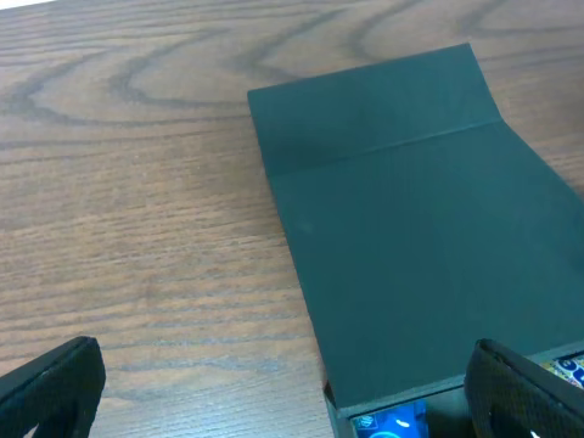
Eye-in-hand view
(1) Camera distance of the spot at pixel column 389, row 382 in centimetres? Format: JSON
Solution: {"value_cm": 20.4}
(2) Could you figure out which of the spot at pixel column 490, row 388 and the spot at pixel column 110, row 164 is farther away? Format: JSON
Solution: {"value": "spot at pixel column 110, row 164"}
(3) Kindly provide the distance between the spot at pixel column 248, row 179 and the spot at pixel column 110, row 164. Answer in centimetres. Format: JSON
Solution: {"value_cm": 11.2}
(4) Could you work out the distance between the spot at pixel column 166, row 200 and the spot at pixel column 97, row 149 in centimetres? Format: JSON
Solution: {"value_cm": 7.3}
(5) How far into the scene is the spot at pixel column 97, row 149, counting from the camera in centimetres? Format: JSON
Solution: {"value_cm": 31.5}
